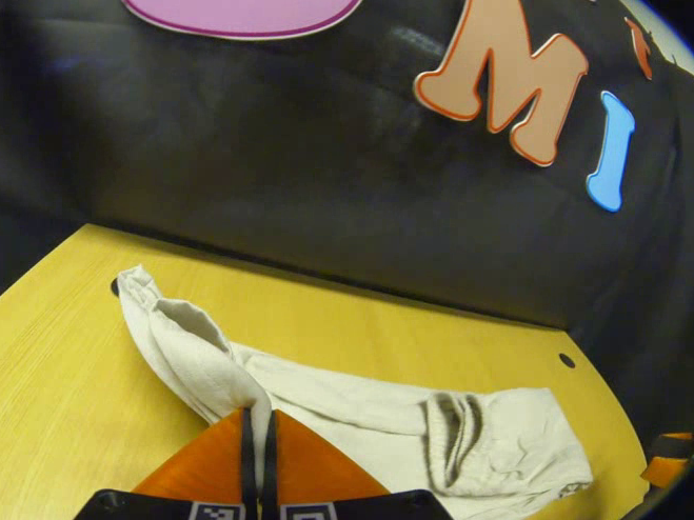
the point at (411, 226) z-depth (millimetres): 468
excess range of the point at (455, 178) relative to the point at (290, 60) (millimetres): 141
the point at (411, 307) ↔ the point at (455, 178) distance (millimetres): 242
